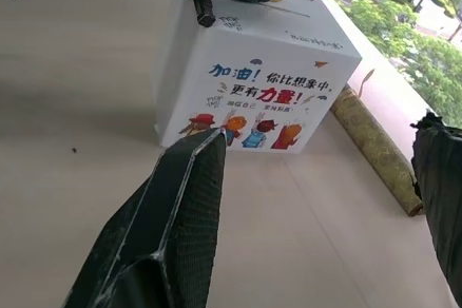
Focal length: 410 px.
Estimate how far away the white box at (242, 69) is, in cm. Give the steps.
Actual size ≈ 22.9 cm
Endpoints: (156, 66), (351, 73)
Size in the image = sqrt((351 - 156)^2 + (73 - 66)^2) = 195 px
Depth = focal length * actual size / size in the image = 410 * 22.9 / 195 = 48.1 cm
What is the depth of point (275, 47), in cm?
43.2
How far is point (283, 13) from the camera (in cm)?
47.5
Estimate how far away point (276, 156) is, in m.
0.510
